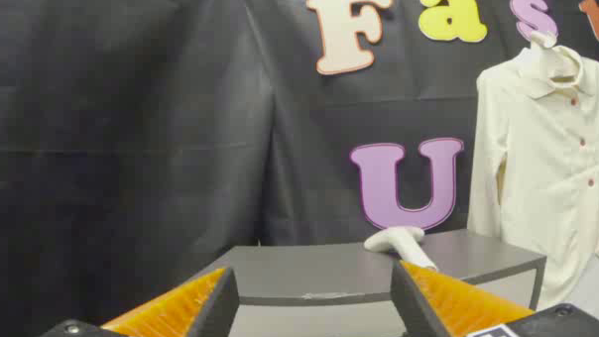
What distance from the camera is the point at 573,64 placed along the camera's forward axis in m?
0.502

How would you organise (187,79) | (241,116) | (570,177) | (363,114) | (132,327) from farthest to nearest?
(363,114), (241,116), (187,79), (570,177), (132,327)

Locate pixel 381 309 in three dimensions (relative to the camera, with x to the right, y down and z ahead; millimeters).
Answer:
(95, 199, 351)

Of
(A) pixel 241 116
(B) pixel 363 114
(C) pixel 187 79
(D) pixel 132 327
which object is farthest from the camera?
(B) pixel 363 114

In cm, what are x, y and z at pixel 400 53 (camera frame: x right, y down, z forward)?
(30.0, -39.0, 87.5)

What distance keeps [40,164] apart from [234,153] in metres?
0.440

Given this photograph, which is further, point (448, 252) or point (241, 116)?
point (241, 116)

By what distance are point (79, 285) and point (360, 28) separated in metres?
1.016

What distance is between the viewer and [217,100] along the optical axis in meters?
0.735

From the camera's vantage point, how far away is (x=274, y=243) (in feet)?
2.764

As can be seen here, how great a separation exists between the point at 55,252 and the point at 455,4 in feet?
4.205

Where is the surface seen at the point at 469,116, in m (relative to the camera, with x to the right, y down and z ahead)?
(0.492, -0.162, 0.837)

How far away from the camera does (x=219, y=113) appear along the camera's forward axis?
732 mm

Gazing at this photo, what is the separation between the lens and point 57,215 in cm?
39.6

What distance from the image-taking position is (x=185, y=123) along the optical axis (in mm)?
651

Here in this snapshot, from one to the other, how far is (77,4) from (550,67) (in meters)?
0.927

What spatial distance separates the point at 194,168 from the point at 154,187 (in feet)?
0.349

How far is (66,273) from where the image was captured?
1.303ft

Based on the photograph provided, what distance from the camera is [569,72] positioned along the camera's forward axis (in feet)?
1.638

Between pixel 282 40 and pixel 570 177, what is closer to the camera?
pixel 570 177

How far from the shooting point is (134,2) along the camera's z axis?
19.41 inches

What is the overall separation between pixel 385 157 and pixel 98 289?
784 millimetres
